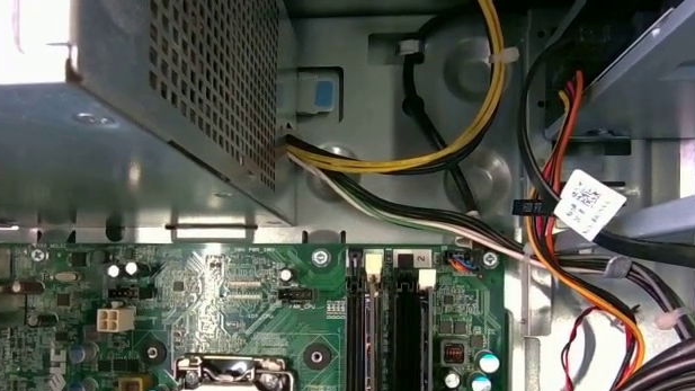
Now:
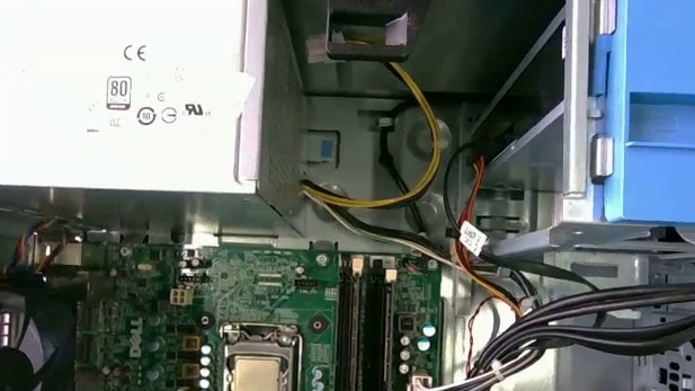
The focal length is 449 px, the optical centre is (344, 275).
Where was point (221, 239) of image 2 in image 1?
[175, 233]
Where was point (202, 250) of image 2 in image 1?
[145, 250]
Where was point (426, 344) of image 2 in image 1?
[485, 384]
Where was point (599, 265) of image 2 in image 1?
out of view
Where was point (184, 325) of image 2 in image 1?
[123, 359]
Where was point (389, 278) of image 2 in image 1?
[423, 284]
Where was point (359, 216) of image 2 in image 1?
[376, 191]
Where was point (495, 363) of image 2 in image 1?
out of view
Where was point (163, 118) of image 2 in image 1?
out of view
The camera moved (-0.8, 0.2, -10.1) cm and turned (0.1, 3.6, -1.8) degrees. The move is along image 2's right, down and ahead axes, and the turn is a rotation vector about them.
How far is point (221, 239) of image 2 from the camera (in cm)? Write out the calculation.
Match in image 1: (175, 233)
Lens distortion: small
Corrected for the turn = (175, 233) rotated by (-0.1, -3.6, 1.8) degrees = (143, 227)
Shift in x = 143 - 221 = -78 px
Pixels from centre = 143 - 344 = -201 px
Depth = (focal length * move right - pixels from centre * move ahead) / shift = (449 * (-0.8) - (-201) * (-10.1)) / (-78) = (-359.2 - 2030.1) / (-78) = -2389.3 / (-78) = 30.6 cm
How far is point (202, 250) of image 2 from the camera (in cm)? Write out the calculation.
Match in image 1: (145, 250)
Lens distortion: small
Corrected for the turn = (145, 250) rotated by (-0.1, -3.6, 1.8) degrees = (111, 243)
Shift in x = 111 - 202 = -91 px
Pixels from centre = 111 - 344 = -233 px
Depth = (focal length * move right - pixels from centre * move ahead) / shift = (449 * (-0.8) - (-233) * (-10.1)) / (-91) = (-359.2 - 2353.3) / (-91) = -2712.5 / (-91) = 29.8 cm
